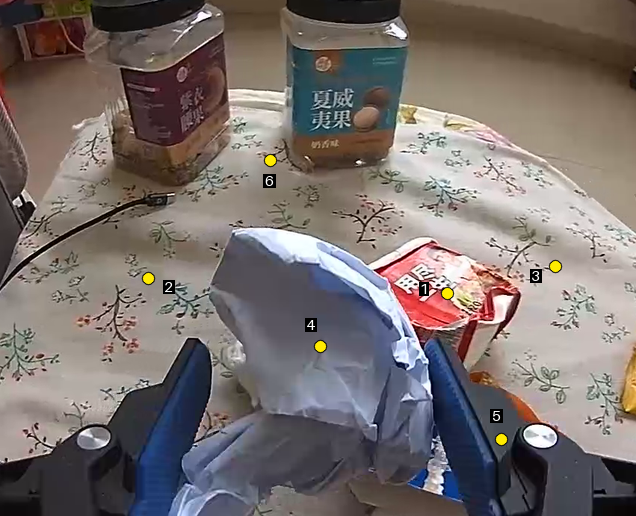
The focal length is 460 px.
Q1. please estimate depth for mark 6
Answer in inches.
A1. 15.9 in from the camera.

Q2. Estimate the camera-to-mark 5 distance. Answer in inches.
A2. About 3.0 in.

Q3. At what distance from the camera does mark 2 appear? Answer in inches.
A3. I'd estimate 12.5 in.

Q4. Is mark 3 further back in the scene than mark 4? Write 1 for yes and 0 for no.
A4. 1

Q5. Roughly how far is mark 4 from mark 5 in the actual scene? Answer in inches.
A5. I'd say 1.6 in.

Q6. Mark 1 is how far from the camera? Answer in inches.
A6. About 10.7 in from the camera.

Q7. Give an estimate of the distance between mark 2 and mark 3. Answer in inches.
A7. Looks like 12.3 in.

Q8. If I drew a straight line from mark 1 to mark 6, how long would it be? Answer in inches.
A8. ~8.2 in

